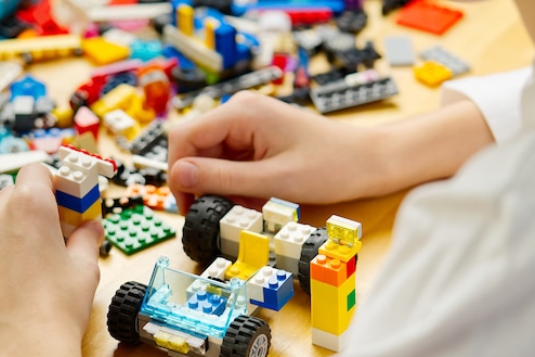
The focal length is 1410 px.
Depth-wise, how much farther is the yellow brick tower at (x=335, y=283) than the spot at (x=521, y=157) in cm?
16.6

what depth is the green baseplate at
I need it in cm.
68.4

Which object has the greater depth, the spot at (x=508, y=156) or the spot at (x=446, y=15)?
spot at (x=446, y=15)

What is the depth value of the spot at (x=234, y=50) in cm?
80.7

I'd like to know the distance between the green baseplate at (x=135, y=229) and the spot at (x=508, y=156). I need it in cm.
28.6

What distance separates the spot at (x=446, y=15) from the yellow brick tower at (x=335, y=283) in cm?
32.9

